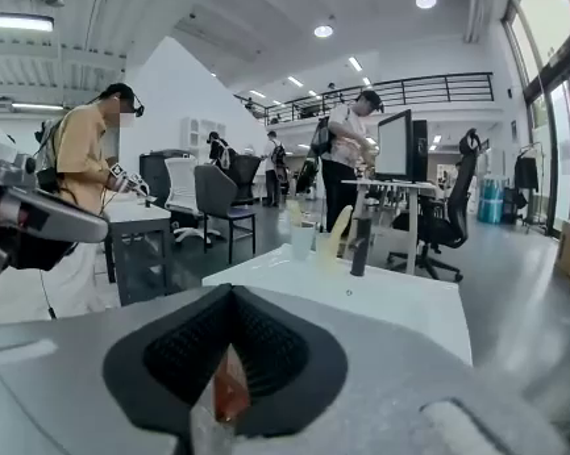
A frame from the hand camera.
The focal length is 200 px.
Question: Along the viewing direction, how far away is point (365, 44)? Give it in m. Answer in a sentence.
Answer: Measured from the camera, point (365, 44) is 4.355 meters away.

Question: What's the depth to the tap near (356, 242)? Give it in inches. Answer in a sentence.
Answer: The estimated depth of the tap near (356, 242) from the camera is 21.4 inches.

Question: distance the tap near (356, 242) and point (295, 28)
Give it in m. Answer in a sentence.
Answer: In the real scene, the tap near (356, 242) and point (295, 28) are separated by 6.898 meters, point to point.

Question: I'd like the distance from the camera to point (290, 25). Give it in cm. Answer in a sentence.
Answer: Measured from the camera, point (290, 25) is 413.6 centimeters away.

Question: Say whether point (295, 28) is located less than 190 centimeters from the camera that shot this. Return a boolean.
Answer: false

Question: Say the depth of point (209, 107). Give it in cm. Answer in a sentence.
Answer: The range from the camera to point (209, 107) is 330.7 centimeters.

